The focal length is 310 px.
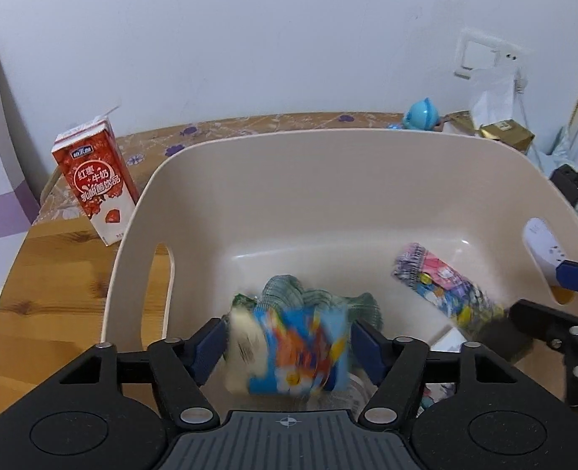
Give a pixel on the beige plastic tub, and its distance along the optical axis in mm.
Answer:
(331, 152), 222 mm

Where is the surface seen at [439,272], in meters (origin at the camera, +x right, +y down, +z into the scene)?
(0.126, 0.030, 0.237)

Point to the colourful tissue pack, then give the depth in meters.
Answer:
(290,353), 0.135 meters

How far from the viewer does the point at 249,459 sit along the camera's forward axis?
0.05 meters

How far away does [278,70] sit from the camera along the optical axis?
1.395ft

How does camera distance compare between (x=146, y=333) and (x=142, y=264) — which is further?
(x=146, y=333)

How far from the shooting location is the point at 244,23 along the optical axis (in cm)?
36.4

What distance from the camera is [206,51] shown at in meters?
0.39

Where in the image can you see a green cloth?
(315,297)

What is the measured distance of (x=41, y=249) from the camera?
0.986 ft

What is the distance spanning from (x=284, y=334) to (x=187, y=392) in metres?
0.07

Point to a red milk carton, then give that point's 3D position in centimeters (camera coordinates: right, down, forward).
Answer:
[94,185], at (-18.1, -4.8, 24.9)

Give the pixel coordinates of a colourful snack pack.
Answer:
[444, 282]

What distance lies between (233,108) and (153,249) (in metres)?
0.36

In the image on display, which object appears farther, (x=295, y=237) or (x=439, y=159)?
(x=295, y=237)

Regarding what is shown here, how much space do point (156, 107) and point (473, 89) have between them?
0.46 m

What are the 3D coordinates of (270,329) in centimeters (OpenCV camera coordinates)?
(-0.8, 4.2, 13.7)

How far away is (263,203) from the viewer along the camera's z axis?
0.820 feet

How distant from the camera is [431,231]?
0.933 feet

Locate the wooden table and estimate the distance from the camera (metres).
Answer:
(50, 277), 0.273 metres

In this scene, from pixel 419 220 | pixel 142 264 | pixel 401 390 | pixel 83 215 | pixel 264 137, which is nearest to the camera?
pixel 401 390

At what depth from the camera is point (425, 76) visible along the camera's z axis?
43.7cm

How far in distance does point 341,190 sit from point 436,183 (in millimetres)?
86
